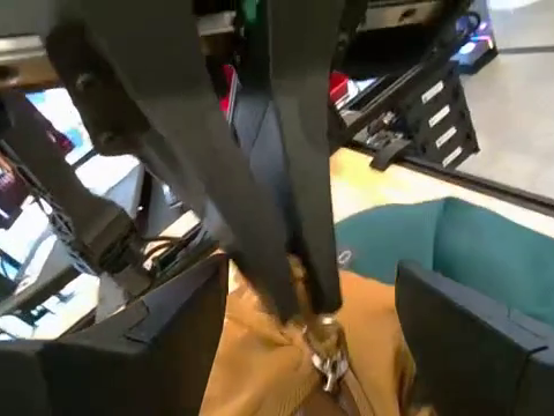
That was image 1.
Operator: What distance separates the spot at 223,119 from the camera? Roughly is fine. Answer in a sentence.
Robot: I'd estimate 0.09 m.
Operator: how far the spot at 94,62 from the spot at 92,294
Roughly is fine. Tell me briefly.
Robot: Around 0.63 m.
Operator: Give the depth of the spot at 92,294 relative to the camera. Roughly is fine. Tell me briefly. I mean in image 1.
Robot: 0.63 m.
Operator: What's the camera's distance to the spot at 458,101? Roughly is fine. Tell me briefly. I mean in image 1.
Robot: Somewhere near 0.62 m.
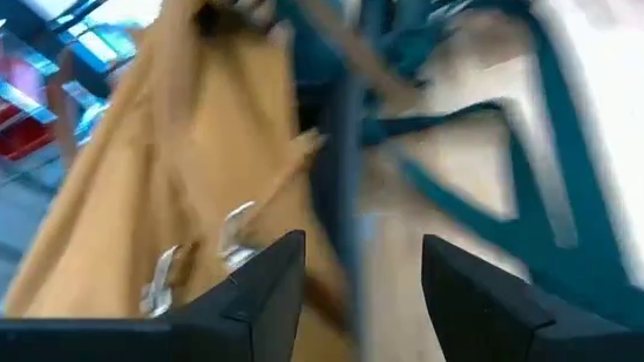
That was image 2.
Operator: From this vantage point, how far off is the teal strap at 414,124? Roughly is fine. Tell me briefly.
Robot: Somewhere near 0.32 m.
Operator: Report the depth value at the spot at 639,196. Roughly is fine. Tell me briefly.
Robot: Estimated at 0.22 m.
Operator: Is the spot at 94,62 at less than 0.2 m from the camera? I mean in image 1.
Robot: Yes
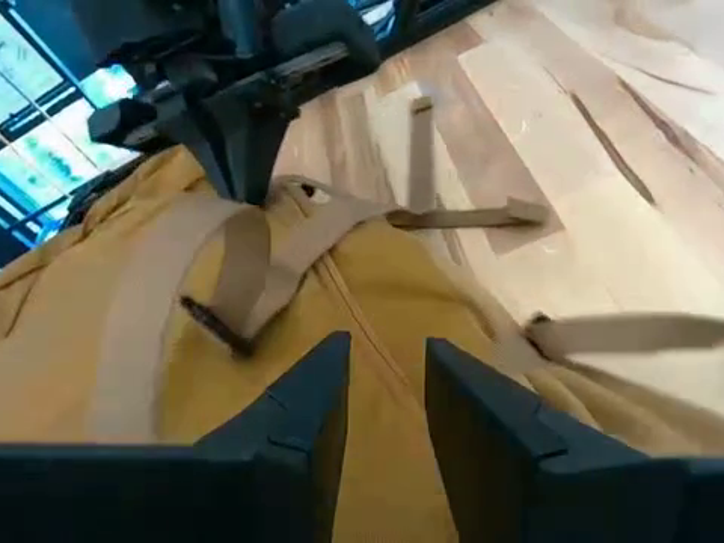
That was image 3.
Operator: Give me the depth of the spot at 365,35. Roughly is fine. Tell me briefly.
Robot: About 0.26 m.
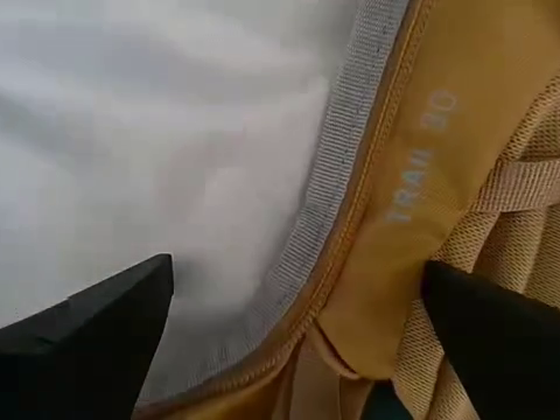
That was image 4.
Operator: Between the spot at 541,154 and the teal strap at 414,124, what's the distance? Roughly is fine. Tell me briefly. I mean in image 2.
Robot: Just about 0.10 m.
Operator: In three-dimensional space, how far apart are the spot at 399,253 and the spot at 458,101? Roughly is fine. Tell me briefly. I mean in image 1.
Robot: approx 0.50 m
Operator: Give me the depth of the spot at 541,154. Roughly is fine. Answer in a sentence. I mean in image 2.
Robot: That's 0.26 m.
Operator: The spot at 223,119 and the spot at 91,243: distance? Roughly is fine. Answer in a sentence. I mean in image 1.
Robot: They're about 0.43 m apart.
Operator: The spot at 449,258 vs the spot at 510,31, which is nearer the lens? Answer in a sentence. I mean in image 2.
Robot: The spot at 449,258 is closer to the camera.
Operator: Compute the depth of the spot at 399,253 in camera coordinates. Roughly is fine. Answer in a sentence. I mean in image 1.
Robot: It's about 0.23 m away.
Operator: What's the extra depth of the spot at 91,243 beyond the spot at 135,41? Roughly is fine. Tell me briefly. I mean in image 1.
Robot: Something like 0.38 m.
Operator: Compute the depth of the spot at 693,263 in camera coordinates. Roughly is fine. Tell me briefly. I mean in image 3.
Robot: Estimated at 0.26 m.
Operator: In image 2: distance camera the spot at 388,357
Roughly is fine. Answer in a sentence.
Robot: It's about 0.23 m away.
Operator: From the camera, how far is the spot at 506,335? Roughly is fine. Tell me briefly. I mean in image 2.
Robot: Close to 0.06 m.
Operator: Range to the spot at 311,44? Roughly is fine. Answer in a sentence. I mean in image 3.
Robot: It's 0.26 m away.
